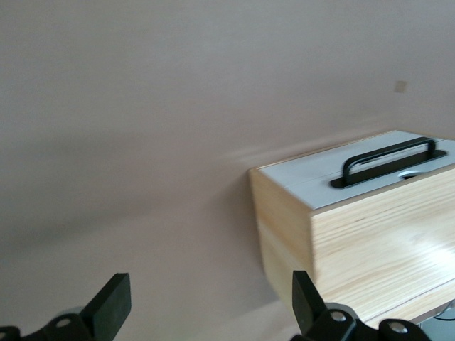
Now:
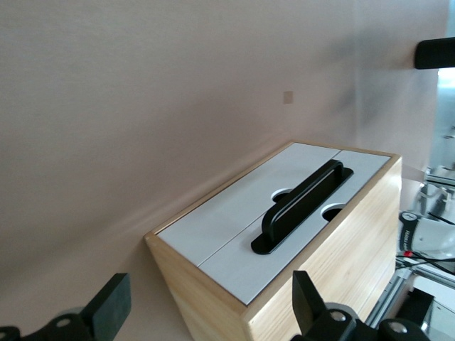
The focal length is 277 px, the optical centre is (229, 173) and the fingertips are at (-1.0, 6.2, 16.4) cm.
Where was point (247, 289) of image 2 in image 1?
[317, 202]
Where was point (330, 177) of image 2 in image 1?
[421, 155]
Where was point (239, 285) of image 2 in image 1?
[312, 200]
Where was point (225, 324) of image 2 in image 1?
[294, 229]
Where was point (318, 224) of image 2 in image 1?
[393, 180]
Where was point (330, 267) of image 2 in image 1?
[396, 218]
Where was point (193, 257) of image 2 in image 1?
[282, 183]
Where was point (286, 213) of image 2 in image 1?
[367, 169]
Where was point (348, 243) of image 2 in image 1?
[421, 206]
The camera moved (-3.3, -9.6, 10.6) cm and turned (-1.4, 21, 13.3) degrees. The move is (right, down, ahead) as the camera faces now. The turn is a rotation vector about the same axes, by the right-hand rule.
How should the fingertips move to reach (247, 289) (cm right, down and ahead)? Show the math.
Same point in image 1: (317, 202)
Lens distortion: small
Corrected for the turn = (317, 202) rotated by (1.4, -21, -13.3) degrees = (217, 185)
Parallax in y = 185 - 289 = -104 px
Pixels from centre = 185 - 173 = 12 px
Depth = (focal length · move down - pixels from centre · move ahead) / parallax = (277 · (-9.6) - 12 · 10.6) / (-104) = (-2659.2 - 127.2) / (-104) = -2786.4 / (-104) = 26.8 cm
Right of the camera = (x - centre x) · depth / focal length = (247 - 229) · 26.8 / 277 = 1.7 cm
Down from the camera = (y - centre y) · depth / focal length = (289 - 173) · 26.8 / 277 = 11.2 cm
From the fingertips = (right, down, depth) - fingertips = (1.7, 11.2, 26.8) - (-1.0, 6.2, 16.4) = (2.7, 5.0, 10.4) cm
Between the fingers? no
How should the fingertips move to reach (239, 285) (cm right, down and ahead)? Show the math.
Same point in image 1: (312, 200)
Lens distortion: small
Corrected for the turn = (312, 200) rotated by (1.4, -21, -13.3) degrees = (212, 185)
Parallax in y = 185 - 285 = -100 px
Pixels from centre = 185 - 173 = 12 px
Depth = (focal length · move down - pixels from centre · move ahead) / parallax = (277 · (-9.6) - 12 · 10.6) / (-100) = (-2659.2 - 127.2) / (-100) = -2786.4 / (-100) = 27.9 cm
Right of the camera = (x - centre x) · depth / focal length = (239 - 229) · 27.9 / 277 = 1.0 cm
Down from the camera = (y - centre y) · depth / focal length = (285 - 173) · 27.9 / 277 = 11.3 cm
From the fingertips = (right, down, depth) - fingertips = (1.0, 11.3, 27.9) - (-1.0, 6.2, 16.4) = (2.0, 5.1, 11.5) cm
Between the fingers? no
